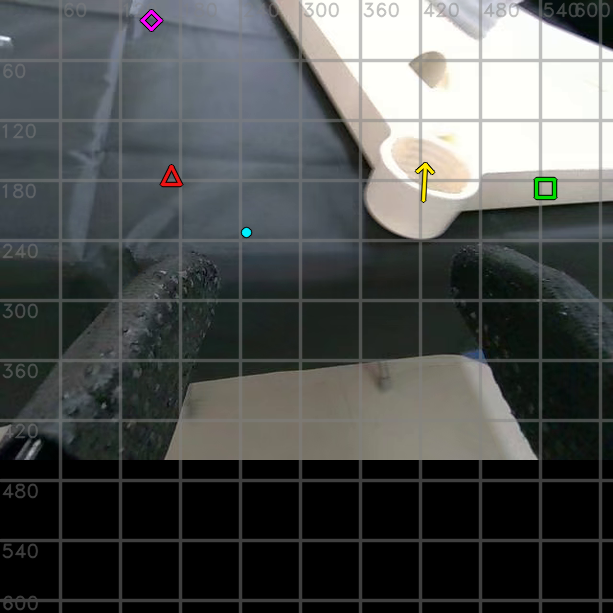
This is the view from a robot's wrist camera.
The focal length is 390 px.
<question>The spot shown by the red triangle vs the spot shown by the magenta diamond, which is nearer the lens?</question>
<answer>the spot shown by the red triangle</answer>
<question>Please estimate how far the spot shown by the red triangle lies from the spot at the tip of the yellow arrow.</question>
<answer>roughly 16.3 centimeters</answer>
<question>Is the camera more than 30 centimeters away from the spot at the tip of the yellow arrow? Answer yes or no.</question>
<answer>no</answer>
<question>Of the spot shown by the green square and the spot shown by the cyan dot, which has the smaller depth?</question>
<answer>the spot shown by the cyan dot</answer>
